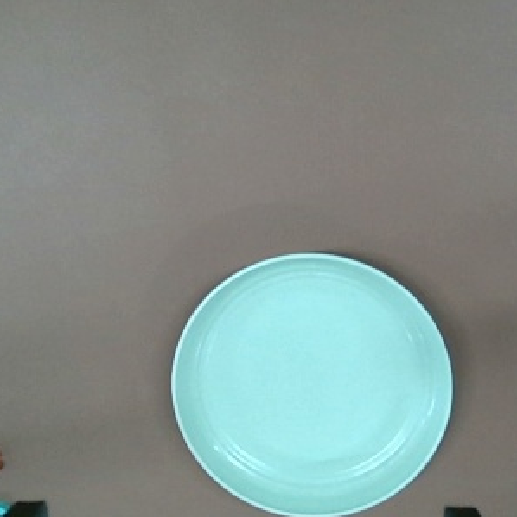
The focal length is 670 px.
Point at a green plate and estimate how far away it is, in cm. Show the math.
Position in the image: (313, 382)
Edges: (173, 386), (452, 386)
Apparent span = 452 - 173 = 279 px
True span ≈ 19.7 cm
Distance = focal length * true span / apparent span = 670 * 19.7 / 279 = 47.3 cm
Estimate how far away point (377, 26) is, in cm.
44.0
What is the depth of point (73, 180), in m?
0.47
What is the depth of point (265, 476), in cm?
50.4
